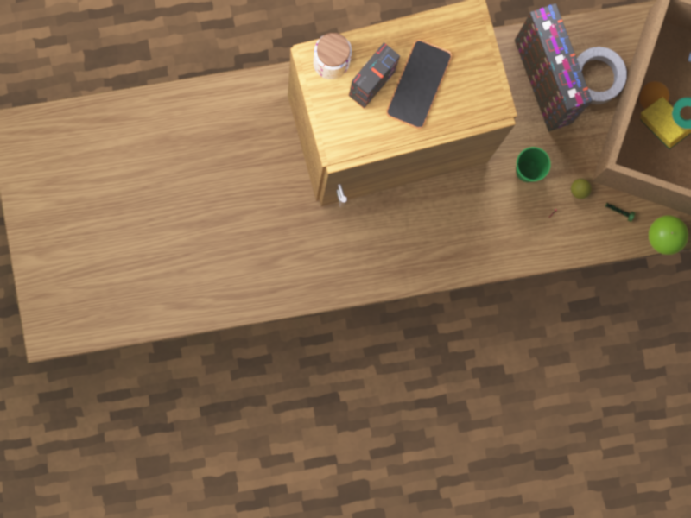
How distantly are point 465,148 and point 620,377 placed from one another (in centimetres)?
117.6

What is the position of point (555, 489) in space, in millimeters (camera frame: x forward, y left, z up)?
(5516, -486, -532)

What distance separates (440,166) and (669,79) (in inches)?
22.08

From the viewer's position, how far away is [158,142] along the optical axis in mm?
4924

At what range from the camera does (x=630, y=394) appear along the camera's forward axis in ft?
18.179

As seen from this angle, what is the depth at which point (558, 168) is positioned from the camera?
494.8cm

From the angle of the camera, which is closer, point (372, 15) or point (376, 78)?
point (376, 78)

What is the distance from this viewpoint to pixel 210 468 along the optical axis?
5.493 meters

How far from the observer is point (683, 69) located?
4.972 metres

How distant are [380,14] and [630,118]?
866 mm

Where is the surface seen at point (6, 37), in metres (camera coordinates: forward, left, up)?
(5.564, 0.790, 0.516)

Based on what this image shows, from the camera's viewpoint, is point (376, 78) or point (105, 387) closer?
point (376, 78)

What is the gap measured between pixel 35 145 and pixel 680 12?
134.7 cm

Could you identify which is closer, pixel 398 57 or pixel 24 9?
pixel 398 57

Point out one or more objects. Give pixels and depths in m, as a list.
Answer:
- box (374,75): 4.199 m
- cup (532,164): 4.943 m

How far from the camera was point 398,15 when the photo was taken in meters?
5.600

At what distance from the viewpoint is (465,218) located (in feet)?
16.182

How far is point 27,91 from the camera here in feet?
18.224
